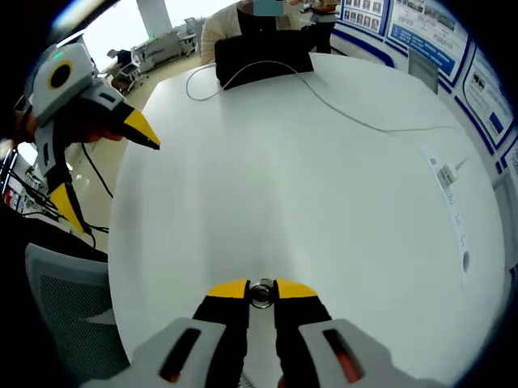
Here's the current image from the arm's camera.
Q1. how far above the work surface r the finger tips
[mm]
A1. 34 mm

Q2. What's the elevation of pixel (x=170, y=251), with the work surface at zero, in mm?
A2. 0 mm

